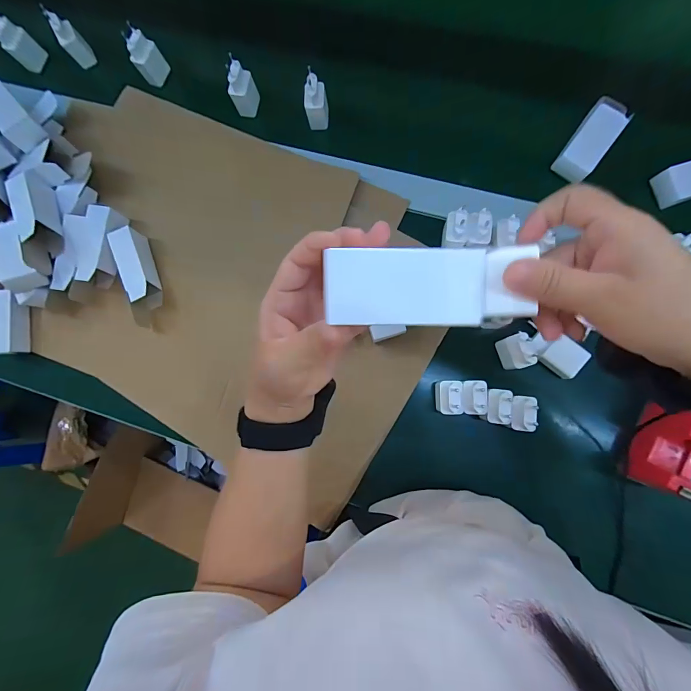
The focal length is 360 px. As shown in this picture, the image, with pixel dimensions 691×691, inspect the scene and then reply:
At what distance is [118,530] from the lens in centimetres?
81.9

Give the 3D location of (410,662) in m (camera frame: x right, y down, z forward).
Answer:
(0.029, 0.140, 0.161)

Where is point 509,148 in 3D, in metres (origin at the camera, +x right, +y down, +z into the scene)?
(0.238, -0.284, 0.527)

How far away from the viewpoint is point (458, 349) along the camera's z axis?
596 mm

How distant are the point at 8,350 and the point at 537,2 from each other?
874 millimetres

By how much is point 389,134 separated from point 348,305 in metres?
0.484

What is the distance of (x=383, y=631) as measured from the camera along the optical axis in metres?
0.172

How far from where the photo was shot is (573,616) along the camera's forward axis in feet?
0.588

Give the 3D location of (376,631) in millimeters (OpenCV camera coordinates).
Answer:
(14, 135, 171)

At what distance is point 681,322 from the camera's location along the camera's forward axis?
0.171 meters

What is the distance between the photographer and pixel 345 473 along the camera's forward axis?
18.42 inches

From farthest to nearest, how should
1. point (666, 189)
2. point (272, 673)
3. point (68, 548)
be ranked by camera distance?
point (68, 548) → point (666, 189) → point (272, 673)

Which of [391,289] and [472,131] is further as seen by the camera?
[472,131]

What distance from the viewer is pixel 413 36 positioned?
52.2 cm

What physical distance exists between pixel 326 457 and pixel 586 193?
1.258ft

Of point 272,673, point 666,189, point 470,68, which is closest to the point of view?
point 272,673

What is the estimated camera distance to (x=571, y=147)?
1.576 ft

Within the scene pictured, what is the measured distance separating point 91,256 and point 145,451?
59.7 cm

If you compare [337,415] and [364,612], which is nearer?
[364,612]

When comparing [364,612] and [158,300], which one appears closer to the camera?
[364,612]

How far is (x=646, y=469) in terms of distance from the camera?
41.0 centimetres

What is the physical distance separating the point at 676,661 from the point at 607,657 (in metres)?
0.029

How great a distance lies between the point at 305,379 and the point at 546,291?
15.5 cm
